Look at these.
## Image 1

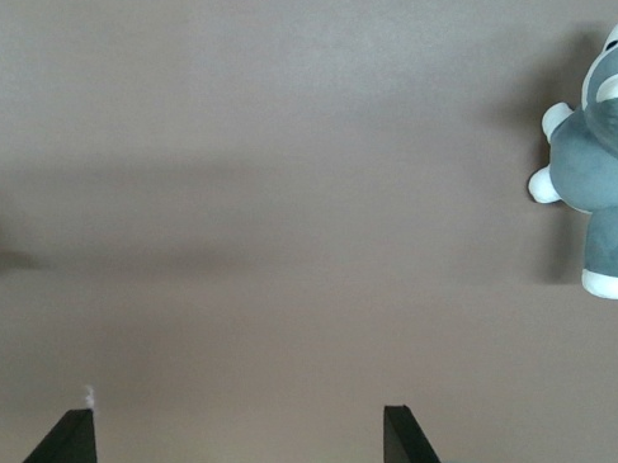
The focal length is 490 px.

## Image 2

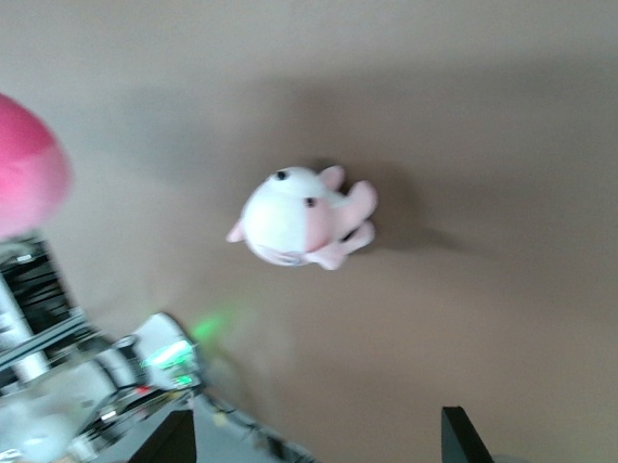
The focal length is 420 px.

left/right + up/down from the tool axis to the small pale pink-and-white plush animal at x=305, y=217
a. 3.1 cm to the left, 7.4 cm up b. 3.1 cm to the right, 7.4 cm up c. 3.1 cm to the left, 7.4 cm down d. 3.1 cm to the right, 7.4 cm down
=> a. 3.1 cm to the left, 7.4 cm up
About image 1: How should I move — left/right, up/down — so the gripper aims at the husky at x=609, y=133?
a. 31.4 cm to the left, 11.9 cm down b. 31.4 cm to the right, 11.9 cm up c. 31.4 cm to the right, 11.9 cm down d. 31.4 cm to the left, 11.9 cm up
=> b. 31.4 cm to the right, 11.9 cm up
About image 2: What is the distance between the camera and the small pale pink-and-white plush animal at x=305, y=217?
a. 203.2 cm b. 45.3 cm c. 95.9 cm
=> b. 45.3 cm
